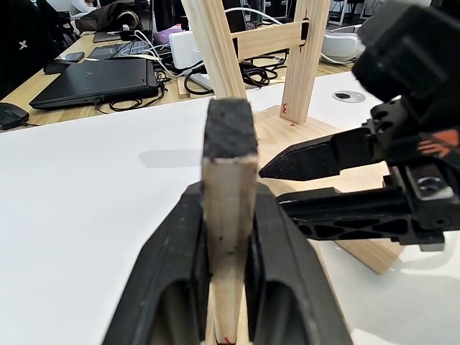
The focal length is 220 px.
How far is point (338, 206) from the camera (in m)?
0.112
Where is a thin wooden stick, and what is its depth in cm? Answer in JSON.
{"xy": [231, 144], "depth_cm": 5.2}
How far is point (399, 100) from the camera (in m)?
0.111
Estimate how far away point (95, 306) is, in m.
0.161
